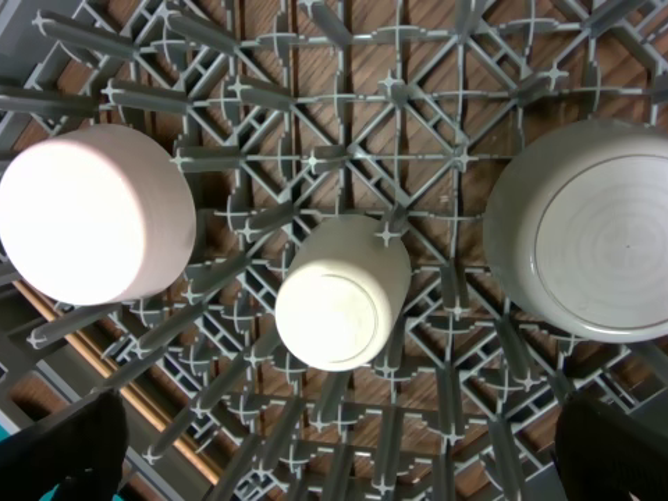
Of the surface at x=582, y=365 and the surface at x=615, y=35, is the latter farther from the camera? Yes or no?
no

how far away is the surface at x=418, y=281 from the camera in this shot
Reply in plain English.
Looking through the camera, the surface at x=418, y=281 is about 31.1 centimeters away.

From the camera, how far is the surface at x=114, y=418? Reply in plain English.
The camera's distance to the surface at x=114, y=418 comes out to 9.2 centimeters.

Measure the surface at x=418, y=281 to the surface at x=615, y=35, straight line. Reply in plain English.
The straight-line distance between the surface at x=418, y=281 and the surface at x=615, y=35 is 19.0 centimeters.

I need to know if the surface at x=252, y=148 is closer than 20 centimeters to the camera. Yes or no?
no

